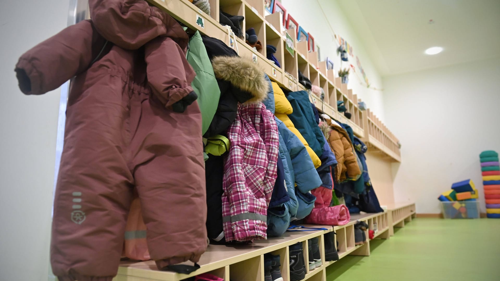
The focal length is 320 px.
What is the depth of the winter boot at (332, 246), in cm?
211.5
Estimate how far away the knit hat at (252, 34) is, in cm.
206.1
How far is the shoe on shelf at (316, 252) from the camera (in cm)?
191.8
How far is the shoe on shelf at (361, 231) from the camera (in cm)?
269.5
